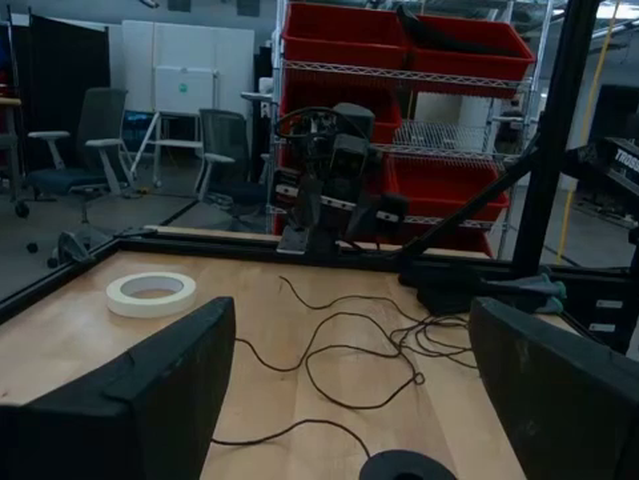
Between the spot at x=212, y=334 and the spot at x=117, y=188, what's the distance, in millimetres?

Roughly 3101 millimetres

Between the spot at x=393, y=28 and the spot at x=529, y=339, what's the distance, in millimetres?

Roughly 1893 millimetres

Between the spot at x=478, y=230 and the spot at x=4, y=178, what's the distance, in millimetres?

Roughly 3825 millimetres

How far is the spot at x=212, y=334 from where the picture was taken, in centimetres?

Roughly 8.7 centimetres

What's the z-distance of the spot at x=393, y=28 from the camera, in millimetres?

Roughly 1744 millimetres

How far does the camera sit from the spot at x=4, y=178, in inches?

Roughly 142.7 inches

